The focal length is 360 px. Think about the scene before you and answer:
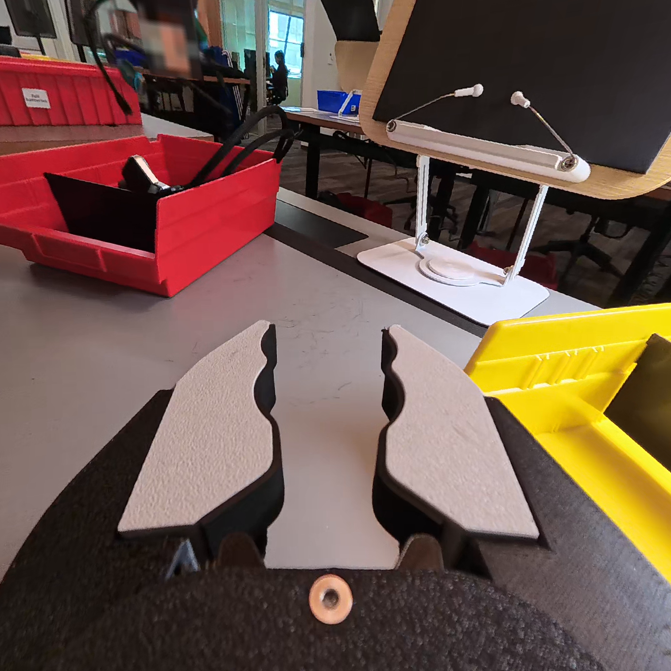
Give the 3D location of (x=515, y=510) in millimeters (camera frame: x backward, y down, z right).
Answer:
(-65, 32, 33)

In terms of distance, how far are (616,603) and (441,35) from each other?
498 millimetres

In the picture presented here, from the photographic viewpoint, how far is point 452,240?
9.074ft

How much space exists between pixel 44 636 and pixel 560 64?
464 mm

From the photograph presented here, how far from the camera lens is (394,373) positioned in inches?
3.97

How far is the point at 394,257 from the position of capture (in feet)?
1.694

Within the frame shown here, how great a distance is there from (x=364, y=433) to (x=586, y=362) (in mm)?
156

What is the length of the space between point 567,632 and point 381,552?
0.525 feet

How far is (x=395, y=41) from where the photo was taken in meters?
0.427

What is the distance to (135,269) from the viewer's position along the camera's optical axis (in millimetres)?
346

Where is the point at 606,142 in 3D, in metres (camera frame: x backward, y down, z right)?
(-0.310, -0.161, 0.228)

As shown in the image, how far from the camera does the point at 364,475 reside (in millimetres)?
226

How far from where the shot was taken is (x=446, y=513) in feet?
0.208

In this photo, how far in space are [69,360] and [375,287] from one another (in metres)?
0.317

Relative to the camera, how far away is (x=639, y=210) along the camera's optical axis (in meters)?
1.269

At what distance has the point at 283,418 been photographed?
25.9 cm

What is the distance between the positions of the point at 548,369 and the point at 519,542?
20.0cm

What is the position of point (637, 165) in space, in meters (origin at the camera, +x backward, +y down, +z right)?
(-0.299, -0.137, 0.246)
